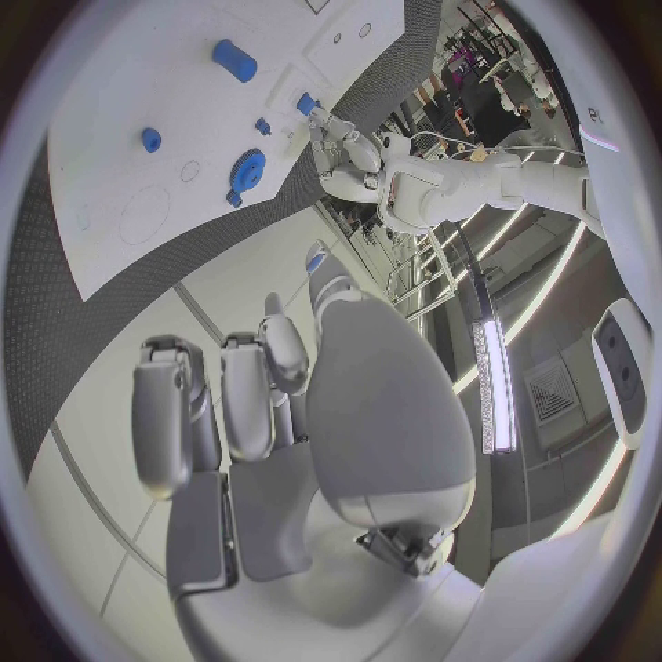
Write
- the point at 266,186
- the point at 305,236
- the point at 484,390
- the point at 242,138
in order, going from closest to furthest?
the point at 242,138, the point at 266,186, the point at 484,390, the point at 305,236

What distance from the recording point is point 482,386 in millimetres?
448

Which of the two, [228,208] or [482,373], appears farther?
[482,373]

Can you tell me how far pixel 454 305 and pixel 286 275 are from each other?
2700 millimetres

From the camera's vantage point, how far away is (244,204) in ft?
1.020

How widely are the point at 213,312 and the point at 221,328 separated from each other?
3.72 inches

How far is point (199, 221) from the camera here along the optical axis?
0.228m

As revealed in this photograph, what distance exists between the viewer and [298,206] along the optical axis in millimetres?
625

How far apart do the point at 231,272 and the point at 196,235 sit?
0.887 m

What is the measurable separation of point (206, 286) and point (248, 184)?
94.0 cm

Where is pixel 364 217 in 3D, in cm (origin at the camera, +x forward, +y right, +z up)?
(184.9, 43.7, 97.9)

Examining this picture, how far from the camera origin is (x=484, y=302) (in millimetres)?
508

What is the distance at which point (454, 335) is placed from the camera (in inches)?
90.06

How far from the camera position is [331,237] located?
126.4 cm

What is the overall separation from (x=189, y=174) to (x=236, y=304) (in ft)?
3.305

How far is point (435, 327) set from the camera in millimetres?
2647

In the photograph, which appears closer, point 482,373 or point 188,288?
point 482,373

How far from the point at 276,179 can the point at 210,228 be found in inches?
6.29

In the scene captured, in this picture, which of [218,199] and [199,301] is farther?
[199,301]

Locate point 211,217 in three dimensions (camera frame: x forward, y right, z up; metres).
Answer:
(0.250, -0.184, 0.148)

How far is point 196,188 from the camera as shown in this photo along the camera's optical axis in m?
0.176

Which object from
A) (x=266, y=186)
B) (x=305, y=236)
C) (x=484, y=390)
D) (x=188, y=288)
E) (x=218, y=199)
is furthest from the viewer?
(x=305, y=236)

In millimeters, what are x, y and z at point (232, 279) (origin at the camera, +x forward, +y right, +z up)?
(1053, -569, 252)
